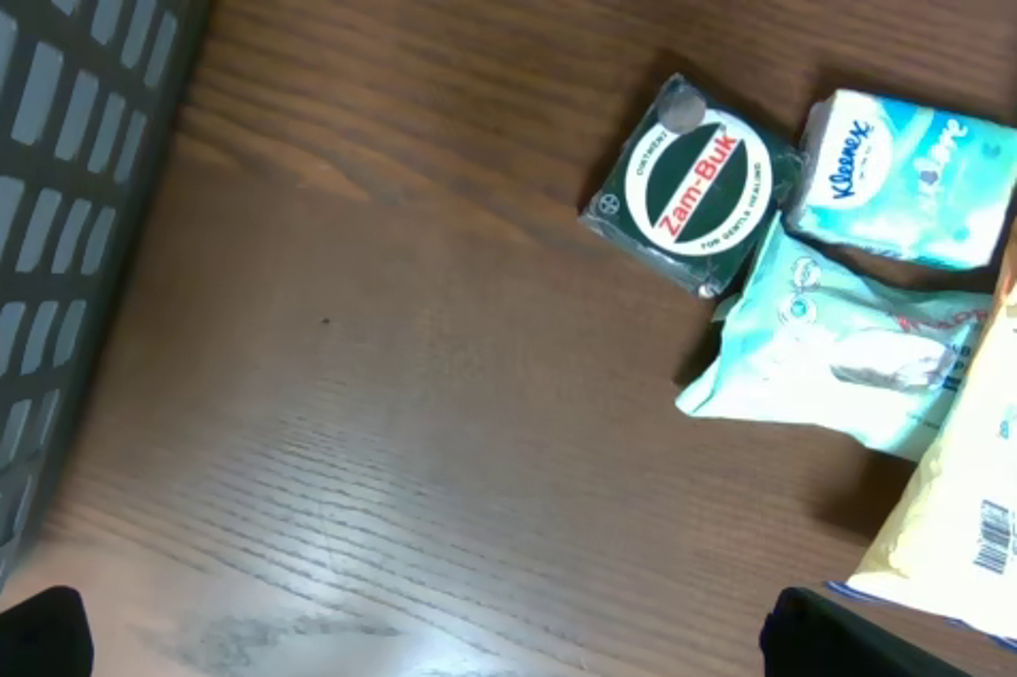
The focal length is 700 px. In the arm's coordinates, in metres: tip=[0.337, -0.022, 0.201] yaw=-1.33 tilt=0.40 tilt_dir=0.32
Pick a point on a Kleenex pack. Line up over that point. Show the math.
Kleenex pack: at (911, 174)
Going straight down, the gripper lands at: (434, 433)
Offset right in the picture ≈ 0.179 m
Offset up in the picture ≈ 0.104 m
Picture right, in the arm's axes = (cos(yaw), sin(yaw)) = (cos(-1.33), sin(-1.33)) = (0.238, -0.971)
Picture up, in the arm's axes = (-sin(yaw), cos(yaw)) = (0.971, 0.238)
Move = offset right · picture right + offset up · picture up = 0.179 · (0.238, -0.971) + 0.104 · (0.971, 0.238) = (0.144, -0.149) m
New position = tip + move = (0.337, -0.022) + (0.144, -0.149) = (0.481, -0.171) m
Distance to move = √(0.144² + (-0.149)²) = 0.207 m
Lined up already (within 0.02 m)? 0.207 ≥ 0.02, so no
